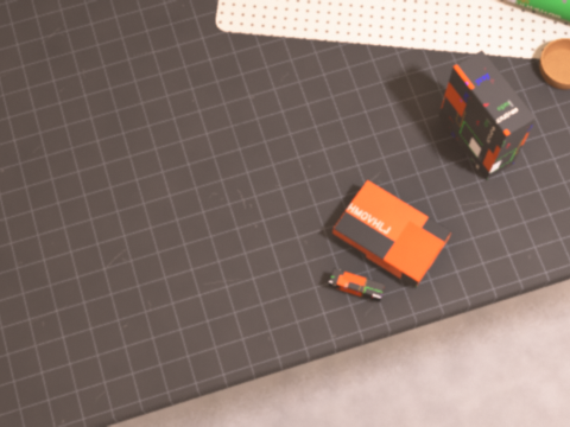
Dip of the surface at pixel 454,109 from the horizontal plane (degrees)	90 deg
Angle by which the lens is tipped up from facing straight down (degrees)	20 deg
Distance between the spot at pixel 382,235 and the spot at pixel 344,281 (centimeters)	6.1 centimeters
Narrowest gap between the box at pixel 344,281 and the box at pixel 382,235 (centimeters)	1.8 centimeters
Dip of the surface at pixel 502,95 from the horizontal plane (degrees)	0 deg
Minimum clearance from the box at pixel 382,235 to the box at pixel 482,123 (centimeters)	7.8 centimeters
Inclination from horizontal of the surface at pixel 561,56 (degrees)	1 deg
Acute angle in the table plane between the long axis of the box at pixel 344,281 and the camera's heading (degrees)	69 deg
